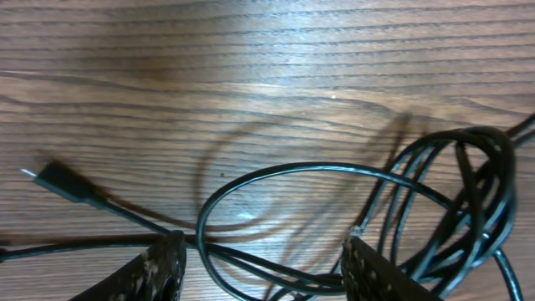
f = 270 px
Q: How far should the end effector advance along its axis to be level with the loose plug at pixel x=59, y=181? Give it in cm.
A: 4.8
Q: sideways move needed to align with the loose plug at pixel x=59, y=181? Give it in cm.
A: left 10.8
